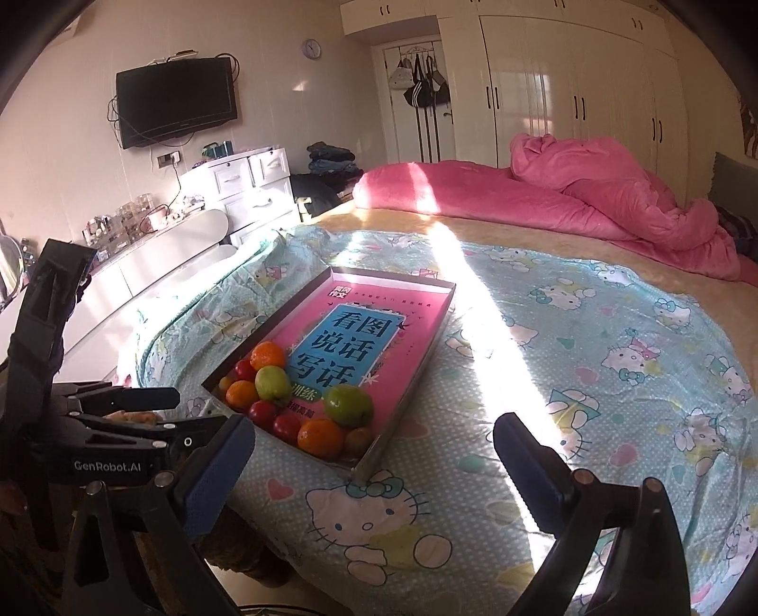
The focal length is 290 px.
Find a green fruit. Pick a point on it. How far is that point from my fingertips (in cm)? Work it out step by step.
Where the fingertips would meet: at (378, 412), depth ~ 12.9 cm
Green fruit: at (348, 405), depth ~ 25.3 cm
Forward = object depth - fingertip depth = 25.3 - 12.9 = 12.4 cm
Right of the fingertips ~ -2.5 cm
Down from the fingertips ~ 2.9 cm
Straight-line distance = sqrt(forward**2 + right**2 + down**2) = sqrt(12.4**2 + (-2.5)**2 + 2.9**2) = 13.0 cm
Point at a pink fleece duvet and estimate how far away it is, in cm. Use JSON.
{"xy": [591, 189], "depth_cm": 60.0}
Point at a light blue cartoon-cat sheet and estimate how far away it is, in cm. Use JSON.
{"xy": [614, 368], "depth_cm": 27.8}
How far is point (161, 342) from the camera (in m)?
0.43
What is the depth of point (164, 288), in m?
1.01
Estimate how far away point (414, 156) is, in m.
3.02
